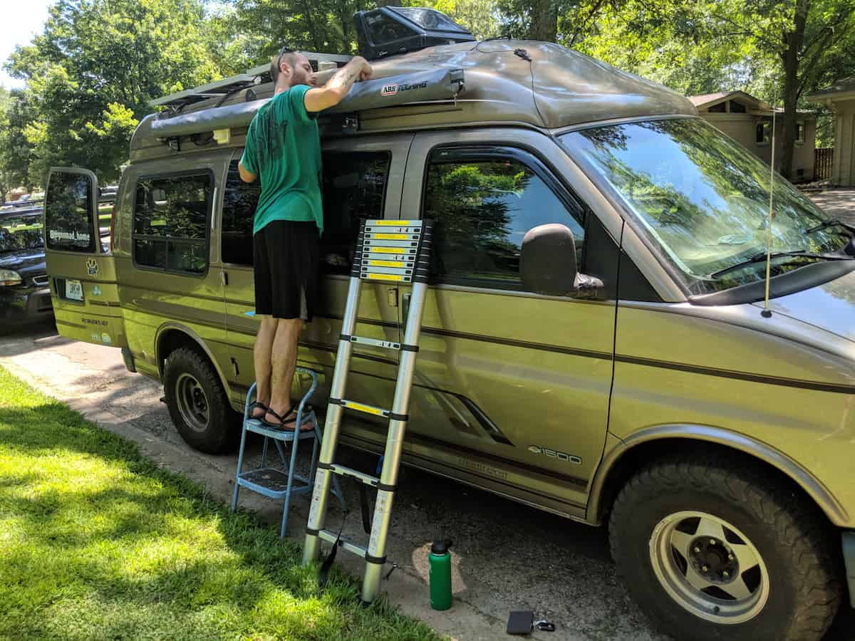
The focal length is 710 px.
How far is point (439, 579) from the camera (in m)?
3.22
